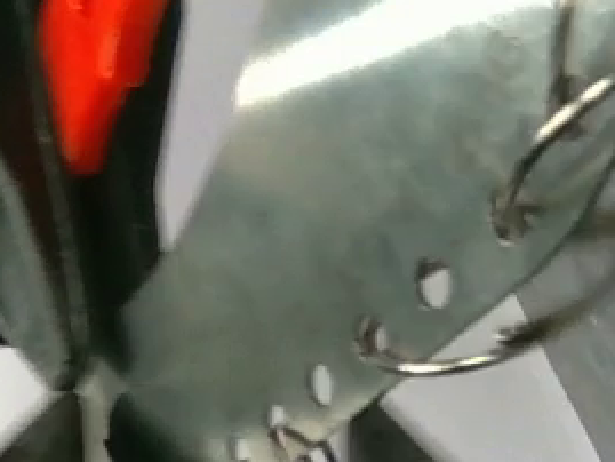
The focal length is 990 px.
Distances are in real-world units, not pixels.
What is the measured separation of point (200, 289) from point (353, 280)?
0.028 metres

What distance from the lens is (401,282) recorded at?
0.298 feet

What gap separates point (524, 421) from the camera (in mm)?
763

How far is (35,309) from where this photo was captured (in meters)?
0.142

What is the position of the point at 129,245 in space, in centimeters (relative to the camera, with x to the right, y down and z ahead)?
(-2.7, 0.2, 14.6)

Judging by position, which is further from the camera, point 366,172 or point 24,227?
point 24,227

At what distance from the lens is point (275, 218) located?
104mm

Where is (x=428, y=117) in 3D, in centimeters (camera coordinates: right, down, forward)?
(1.0, -0.9, 8.5)

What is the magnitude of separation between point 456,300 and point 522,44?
22mm

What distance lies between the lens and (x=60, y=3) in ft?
0.488

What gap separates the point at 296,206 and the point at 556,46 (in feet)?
0.112

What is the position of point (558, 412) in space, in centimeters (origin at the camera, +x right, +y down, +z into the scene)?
(18.9, 13.9, 76.2)

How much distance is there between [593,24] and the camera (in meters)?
0.073

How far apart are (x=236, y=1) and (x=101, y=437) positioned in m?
0.820

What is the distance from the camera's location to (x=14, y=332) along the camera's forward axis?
153mm

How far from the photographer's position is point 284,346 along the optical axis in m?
0.106

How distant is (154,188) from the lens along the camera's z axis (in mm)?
154

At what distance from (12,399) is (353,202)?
760 mm

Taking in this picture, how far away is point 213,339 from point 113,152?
46 mm
